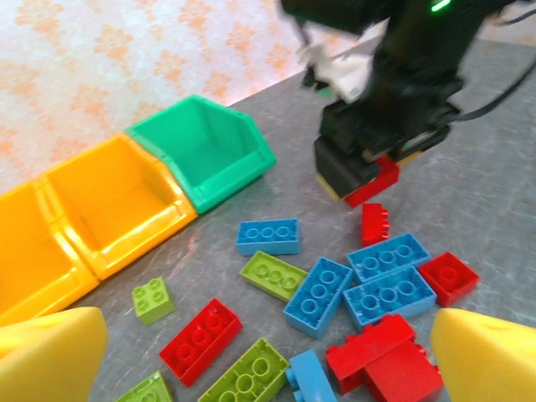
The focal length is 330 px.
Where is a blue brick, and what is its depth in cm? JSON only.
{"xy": [310, 311], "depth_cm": 27.7}
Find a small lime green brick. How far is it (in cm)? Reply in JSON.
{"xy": [153, 303], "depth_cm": 30.7}
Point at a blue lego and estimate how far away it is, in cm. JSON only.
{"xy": [307, 380], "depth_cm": 22.0}
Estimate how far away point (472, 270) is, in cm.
28.6
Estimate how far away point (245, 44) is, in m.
0.617
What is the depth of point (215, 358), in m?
0.276
